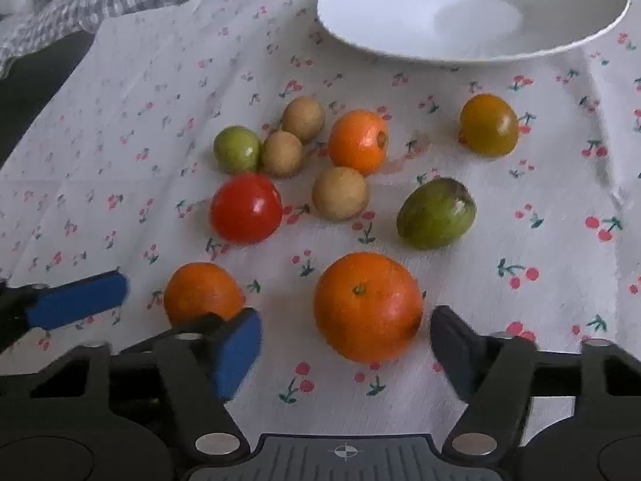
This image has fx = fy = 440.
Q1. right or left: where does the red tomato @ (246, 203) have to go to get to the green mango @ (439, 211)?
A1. right

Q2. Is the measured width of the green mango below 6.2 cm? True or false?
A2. true

